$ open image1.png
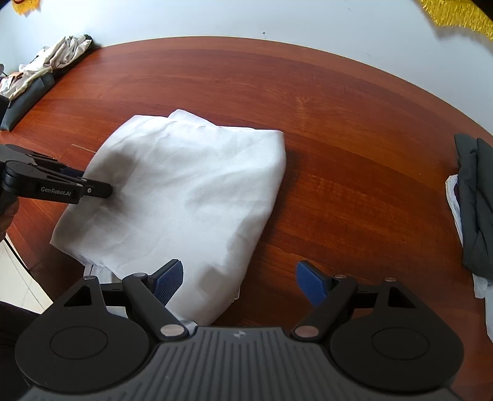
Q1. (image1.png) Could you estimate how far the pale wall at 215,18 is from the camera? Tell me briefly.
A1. Around 0.464 metres.

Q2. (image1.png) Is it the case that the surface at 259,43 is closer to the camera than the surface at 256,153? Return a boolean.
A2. false

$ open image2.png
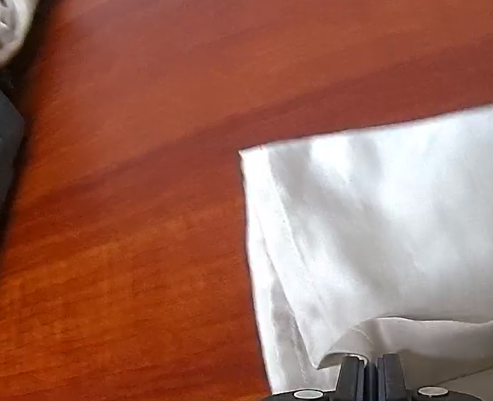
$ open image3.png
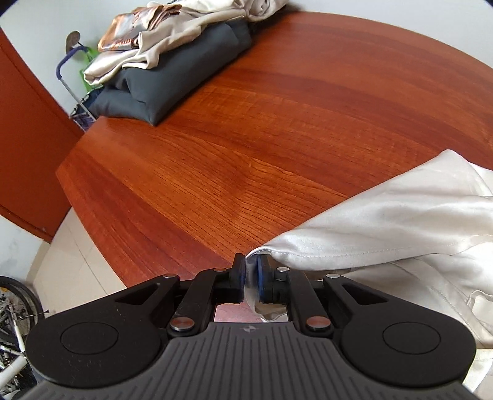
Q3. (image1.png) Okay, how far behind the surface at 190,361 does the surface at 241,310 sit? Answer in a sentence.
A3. The surface at 241,310 is 0.151 metres farther back.

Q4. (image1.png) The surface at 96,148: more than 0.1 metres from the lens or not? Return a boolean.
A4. true

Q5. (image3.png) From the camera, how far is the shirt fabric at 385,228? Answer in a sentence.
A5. The depth is 0.150 metres.

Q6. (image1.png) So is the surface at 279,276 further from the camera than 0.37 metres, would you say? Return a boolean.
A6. false

